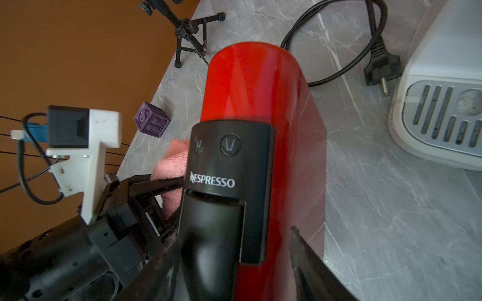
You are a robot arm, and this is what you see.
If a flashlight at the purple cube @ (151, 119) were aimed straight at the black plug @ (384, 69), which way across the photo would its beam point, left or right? right
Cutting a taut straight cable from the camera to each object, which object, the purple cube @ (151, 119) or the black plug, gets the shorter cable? the black plug
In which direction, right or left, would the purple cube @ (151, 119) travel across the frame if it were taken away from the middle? left
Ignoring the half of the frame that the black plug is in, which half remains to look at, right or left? left
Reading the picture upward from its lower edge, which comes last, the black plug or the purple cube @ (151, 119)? the black plug
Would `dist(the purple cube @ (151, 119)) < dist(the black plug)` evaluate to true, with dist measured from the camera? no
